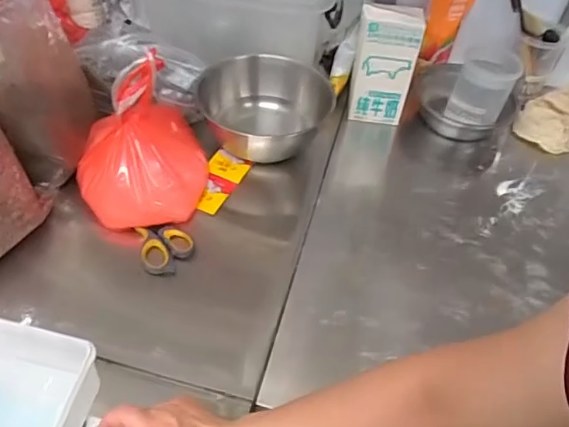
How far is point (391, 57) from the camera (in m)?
0.87
